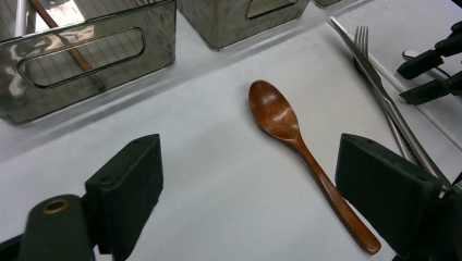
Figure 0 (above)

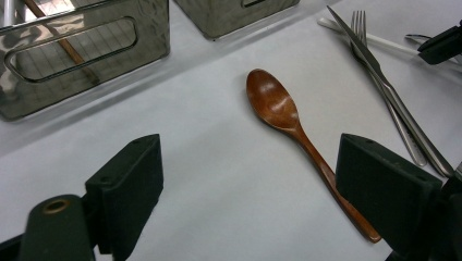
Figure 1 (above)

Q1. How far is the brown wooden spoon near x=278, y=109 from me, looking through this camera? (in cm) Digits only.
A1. 22.0

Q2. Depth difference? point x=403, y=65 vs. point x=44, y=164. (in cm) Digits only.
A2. 12.5

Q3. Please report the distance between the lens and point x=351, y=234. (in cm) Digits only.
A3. 19.9

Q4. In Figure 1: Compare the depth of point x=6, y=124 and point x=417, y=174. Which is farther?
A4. point x=6, y=124

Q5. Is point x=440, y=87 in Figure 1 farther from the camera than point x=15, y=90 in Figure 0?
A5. yes

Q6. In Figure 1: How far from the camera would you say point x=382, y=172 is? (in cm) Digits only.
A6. 7.5

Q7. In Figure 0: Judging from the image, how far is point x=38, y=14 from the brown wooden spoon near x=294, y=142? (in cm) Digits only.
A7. 28.2

